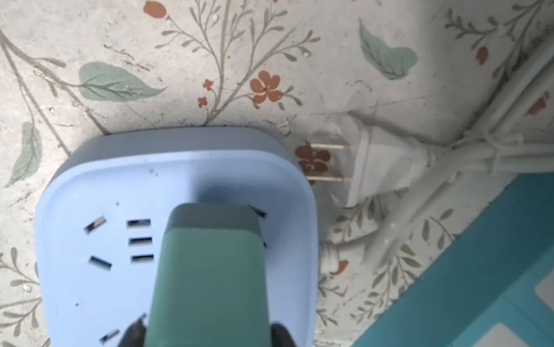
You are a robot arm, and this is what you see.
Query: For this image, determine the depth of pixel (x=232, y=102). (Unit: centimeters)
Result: Close to 15 cm.
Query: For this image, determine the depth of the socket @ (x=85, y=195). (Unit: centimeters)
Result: Close to 12 cm.
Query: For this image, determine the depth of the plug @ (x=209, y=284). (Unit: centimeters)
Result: Close to 9 cm.
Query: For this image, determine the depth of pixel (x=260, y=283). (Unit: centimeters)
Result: Close to 10 cm.
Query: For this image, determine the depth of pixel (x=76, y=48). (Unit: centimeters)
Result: Close to 13 cm.
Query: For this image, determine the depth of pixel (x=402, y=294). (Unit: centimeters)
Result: Close to 20 cm.
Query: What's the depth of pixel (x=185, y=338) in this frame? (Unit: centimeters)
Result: 8 cm.
